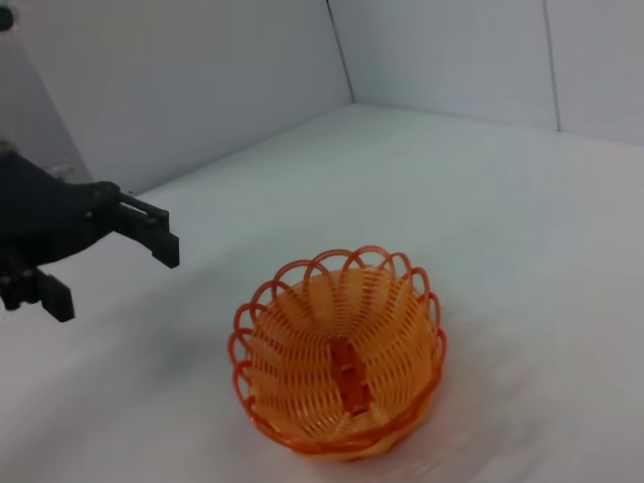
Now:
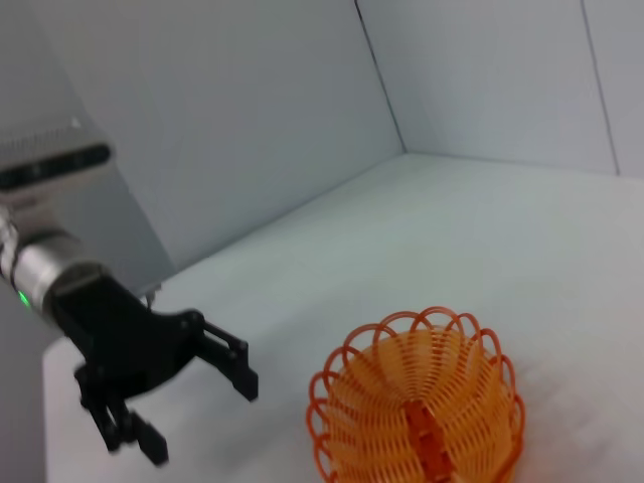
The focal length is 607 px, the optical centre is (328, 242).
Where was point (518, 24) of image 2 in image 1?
out of view
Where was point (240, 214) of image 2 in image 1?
[179, 150]
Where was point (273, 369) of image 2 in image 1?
[200, 303]
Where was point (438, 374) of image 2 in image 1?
[366, 313]
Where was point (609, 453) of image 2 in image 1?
[525, 391]
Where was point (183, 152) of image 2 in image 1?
[120, 77]
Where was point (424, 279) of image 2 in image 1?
[361, 223]
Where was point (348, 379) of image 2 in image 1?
[276, 313]
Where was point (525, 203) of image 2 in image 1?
[467, 157]
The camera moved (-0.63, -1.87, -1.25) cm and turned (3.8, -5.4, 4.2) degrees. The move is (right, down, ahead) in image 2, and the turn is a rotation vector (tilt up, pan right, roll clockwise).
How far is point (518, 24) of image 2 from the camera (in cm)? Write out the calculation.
In image 1: out of view, so can't triangulate
Estimated depth ≈ 61.6 cm
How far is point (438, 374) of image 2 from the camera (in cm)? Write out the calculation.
In image 1: (366, 313)
Lens distortion: small
Without the rotation = (366, 313) rotated by (-3.8, 5.4, -4.2) degrees = (431, 350)
Parallax in y = 350 - 374 = -24 px
Pixels from centre = 350 - 242 = 108 px
Depth = (focal length * move down - pixels from centre * move ahead) / parallax = (607 * (-1.87) - 108 * (-1.25)) / (-24) = (-1135.09 - (-135)) / (-24) = -1000.09 / (-24) = 41.7 cm
